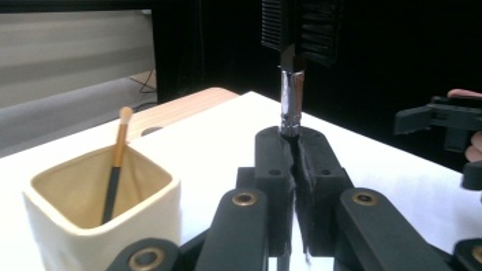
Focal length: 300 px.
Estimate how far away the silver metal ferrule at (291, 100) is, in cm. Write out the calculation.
Actual span ≈ 2.1 cm
Edge pixels: (291, 136), (292, 73)
Span in pixels = √((292 − 291)² + (136 − 73)²) = 63 px
Distance = focal length × actual span / span in pixels = 300 × 2.1 / 63 = 10.0 cm
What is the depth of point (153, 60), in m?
1.768
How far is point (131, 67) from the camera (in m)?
1.659
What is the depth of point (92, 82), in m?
1.492
